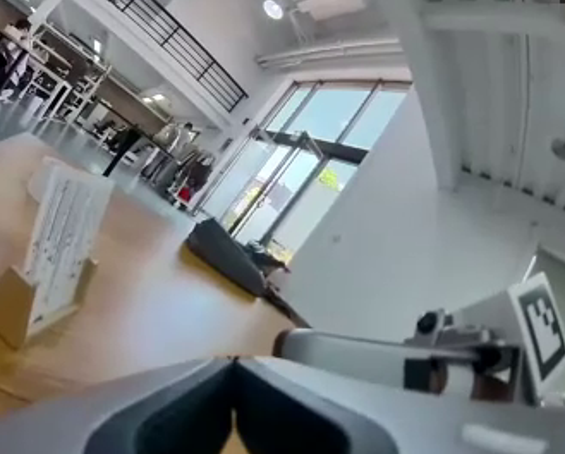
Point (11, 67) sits 1.51 m from the camera.
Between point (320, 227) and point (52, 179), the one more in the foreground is point (52, 179).
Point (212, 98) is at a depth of 5.51 m.
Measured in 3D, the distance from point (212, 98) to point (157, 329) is 6.24 m.
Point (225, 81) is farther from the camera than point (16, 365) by 5.56 m.
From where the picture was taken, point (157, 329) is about 0.31 m away.
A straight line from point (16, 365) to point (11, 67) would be 3.40 m long.
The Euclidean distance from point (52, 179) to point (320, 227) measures 3.56 m.
